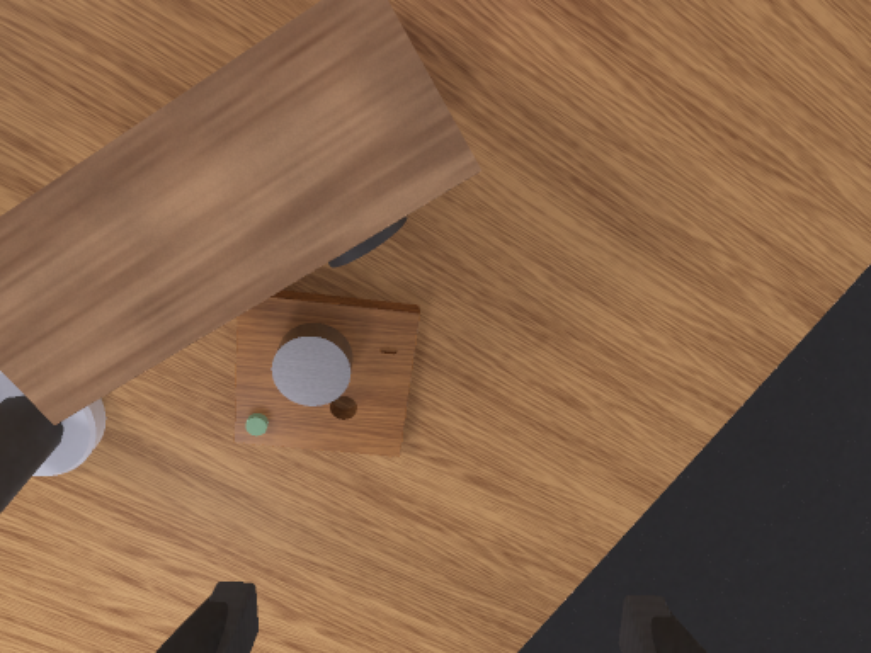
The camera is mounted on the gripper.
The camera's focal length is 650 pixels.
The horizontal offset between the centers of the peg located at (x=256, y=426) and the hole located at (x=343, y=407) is 2.5 inches.
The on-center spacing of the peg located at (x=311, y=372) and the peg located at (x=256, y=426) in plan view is 2.7 inches.
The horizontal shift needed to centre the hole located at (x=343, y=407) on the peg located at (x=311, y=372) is 1.8 inches.
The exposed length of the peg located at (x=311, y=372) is 0.9 inches.
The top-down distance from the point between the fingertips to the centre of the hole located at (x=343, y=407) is 5.9 inches.
